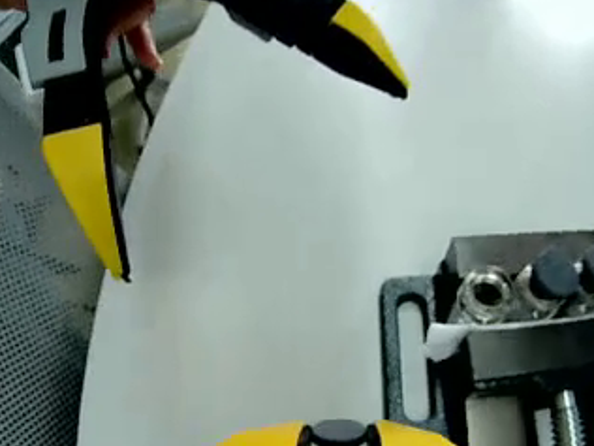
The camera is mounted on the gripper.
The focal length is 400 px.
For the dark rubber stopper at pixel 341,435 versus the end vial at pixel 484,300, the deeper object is the end vial.
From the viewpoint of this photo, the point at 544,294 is 4.6in away.
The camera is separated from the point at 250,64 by 13.4in.
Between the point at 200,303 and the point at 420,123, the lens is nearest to the point at 200,303.
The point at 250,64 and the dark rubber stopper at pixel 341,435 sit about 12.4in from each other.
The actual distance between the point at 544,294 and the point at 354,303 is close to 3.7in.
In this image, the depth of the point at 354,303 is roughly 7.6in.
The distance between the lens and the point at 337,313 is 7.5in.
